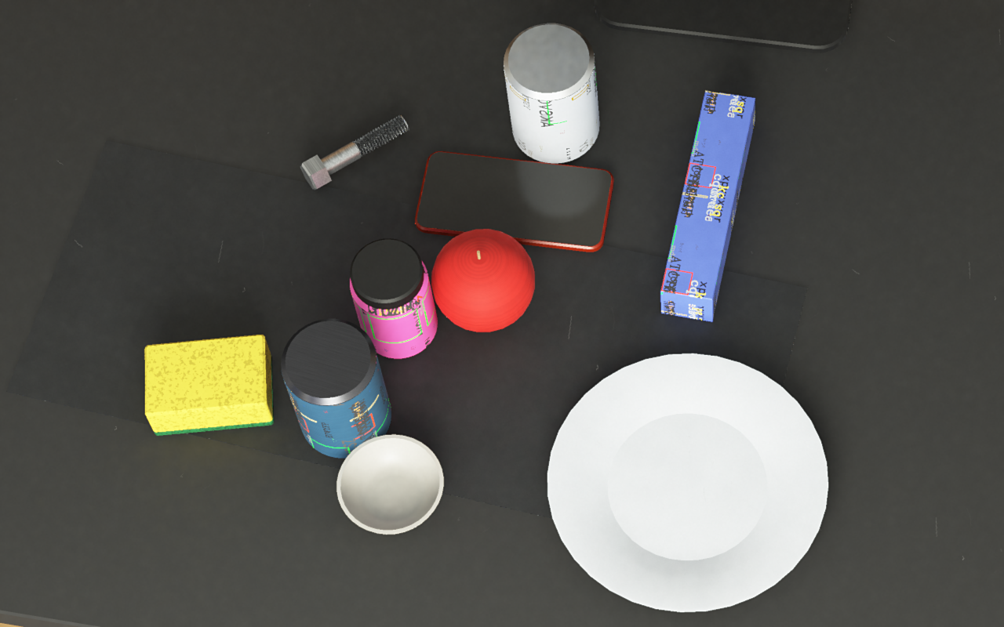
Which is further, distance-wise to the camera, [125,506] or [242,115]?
[242,115]

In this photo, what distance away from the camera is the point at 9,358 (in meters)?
2.08

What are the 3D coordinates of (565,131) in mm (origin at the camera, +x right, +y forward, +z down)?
(53, 2073, -150)

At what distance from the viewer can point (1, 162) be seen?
85.20 inches

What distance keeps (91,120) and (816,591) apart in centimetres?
74.8

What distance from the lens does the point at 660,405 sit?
2.01 meters

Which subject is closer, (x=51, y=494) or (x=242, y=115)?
(x=51, y=494)

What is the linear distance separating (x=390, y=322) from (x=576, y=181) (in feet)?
0.74

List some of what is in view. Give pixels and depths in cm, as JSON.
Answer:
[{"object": "jar", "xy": [393, 298], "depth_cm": 196.0}, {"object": "can", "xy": [336, 386], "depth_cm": 192.0}]

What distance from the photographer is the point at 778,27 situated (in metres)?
2.16

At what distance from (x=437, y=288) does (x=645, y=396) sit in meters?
0.19

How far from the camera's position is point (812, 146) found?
2.11 meters

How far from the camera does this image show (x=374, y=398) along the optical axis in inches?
76.84

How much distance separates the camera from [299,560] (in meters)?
1.98

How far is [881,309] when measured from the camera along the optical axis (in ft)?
6.69

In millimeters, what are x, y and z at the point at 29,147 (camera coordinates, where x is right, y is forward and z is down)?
(-407, 2169, -143)

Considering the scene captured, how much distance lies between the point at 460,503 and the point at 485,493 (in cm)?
2.1
